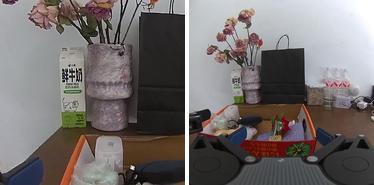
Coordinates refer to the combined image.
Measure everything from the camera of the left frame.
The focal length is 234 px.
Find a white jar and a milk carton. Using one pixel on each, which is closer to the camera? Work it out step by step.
White jar: at (109, 153), depth: about 33.7 cm
Milk carton: at (73, 92), depth: about 66.6 cm
Comparison: 33.7 < 66.6
Closer to the camera: white jar
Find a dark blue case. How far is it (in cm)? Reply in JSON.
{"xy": [163, 168], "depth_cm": 30.5}
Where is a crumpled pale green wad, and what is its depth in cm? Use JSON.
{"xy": [95, 182], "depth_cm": 27.5}
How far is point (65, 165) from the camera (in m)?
0.46
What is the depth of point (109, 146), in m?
0.35
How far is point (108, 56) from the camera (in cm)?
60.4
